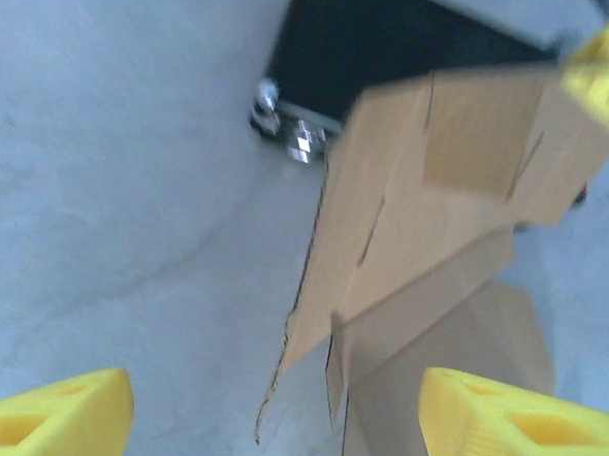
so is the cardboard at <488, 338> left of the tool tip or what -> no
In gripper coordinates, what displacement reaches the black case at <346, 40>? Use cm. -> Go 6.6 centimetres to the right, 7.3 centimetres up and 33.3 centimetres forward.
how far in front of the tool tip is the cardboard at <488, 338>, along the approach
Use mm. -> Still 220 millimetres.
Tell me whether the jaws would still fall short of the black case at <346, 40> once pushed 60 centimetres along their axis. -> no
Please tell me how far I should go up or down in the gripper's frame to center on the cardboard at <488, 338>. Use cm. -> The TCP, moving up or down in the end effector's frame to center on the cardboard at <488, 338>, needs to go 17.1 centimetres down.
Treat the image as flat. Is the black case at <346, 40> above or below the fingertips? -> In the image, the black case at <346, 40> is above the fingertips.
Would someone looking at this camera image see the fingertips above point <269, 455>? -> Yes.
